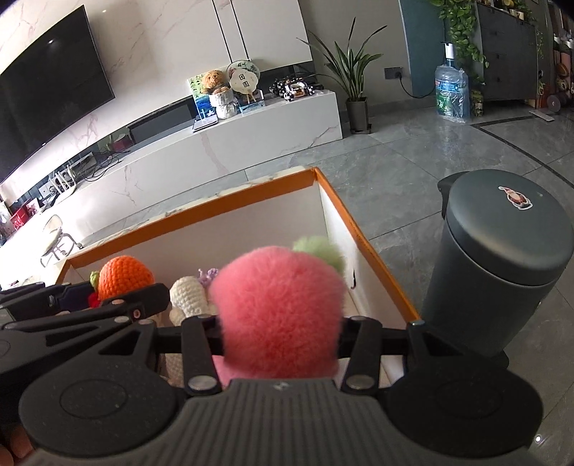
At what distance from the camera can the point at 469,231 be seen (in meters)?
0.297

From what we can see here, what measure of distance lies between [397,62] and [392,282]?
2050 millimetres

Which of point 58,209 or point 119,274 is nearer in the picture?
point 119,274

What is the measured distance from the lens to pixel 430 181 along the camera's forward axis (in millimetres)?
1029

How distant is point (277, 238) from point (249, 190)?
0.062 meters

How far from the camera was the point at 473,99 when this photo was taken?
1.404m

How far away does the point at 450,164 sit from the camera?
3.582 ft

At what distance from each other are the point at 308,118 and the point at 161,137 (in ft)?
2.954

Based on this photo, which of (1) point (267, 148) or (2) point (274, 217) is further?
(1) point (267, 148)

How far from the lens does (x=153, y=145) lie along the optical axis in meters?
1.396

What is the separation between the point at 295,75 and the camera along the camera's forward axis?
1.440 metres

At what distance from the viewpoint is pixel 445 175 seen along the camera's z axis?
3.418 ft

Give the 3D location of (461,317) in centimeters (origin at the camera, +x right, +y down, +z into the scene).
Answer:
(30.0, 12.8, 36.7)

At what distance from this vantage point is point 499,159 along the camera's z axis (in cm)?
104.6

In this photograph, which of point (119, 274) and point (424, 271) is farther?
point (424, 271)

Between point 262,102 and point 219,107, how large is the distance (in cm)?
24.4

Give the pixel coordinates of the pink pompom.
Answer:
(278, 312)

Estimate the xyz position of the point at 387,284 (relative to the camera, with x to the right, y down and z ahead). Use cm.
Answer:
(5.6, 2.3, 13.5)
